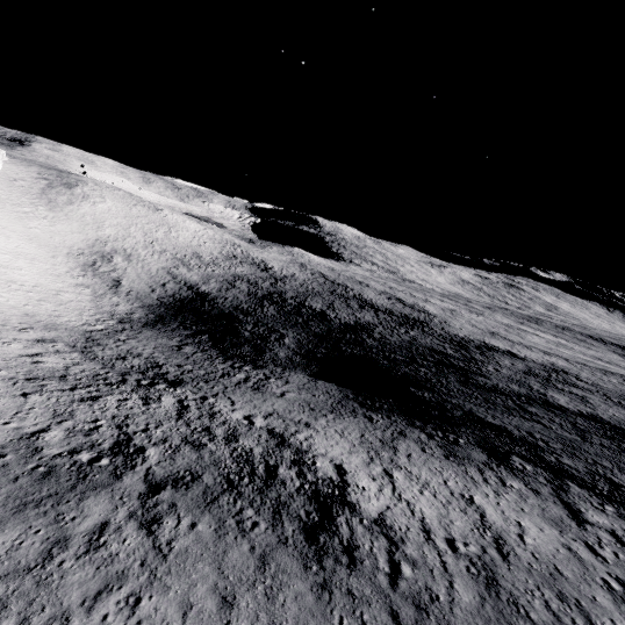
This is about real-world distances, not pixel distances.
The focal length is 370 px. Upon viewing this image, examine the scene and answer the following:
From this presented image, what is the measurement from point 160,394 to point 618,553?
27.3 m

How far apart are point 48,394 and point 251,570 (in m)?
17.7

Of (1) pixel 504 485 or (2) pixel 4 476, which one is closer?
(2) pixel 4 476

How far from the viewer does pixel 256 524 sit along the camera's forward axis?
14.0 meters

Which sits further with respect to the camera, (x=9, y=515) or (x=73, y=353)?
(x=73, y=353)

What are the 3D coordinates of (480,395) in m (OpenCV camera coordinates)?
(18.02, 8.90, 39.92)

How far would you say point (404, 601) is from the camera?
11662 mm

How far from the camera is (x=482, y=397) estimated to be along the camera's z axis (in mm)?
39202

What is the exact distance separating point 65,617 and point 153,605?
191 cm

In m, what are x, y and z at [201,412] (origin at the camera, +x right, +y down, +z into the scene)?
(-7.37, 6.69, 25.16)

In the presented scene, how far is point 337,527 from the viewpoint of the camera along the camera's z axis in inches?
581

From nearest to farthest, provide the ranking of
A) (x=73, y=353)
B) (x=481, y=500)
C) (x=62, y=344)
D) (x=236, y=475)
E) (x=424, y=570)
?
(x=424, y=570)
(x=236, y=475)
(x=481, y=500)
(x=73, y=353)
(x=62, y=344)

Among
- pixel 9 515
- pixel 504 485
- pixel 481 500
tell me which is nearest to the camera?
pixel 9 515

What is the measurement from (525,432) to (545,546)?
16.9 m

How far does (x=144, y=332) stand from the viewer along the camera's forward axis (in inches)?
1951

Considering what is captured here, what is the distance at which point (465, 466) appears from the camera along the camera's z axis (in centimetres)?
2336

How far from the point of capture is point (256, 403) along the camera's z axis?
1170 inches

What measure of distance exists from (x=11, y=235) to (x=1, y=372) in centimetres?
4956

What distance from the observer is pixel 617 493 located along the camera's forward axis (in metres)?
22.7

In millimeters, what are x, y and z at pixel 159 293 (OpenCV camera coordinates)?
(-27763, -3499, 68067)

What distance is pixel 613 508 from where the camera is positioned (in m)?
20.8

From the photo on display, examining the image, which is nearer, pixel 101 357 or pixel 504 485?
pixel 504 485

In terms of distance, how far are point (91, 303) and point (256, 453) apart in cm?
4705
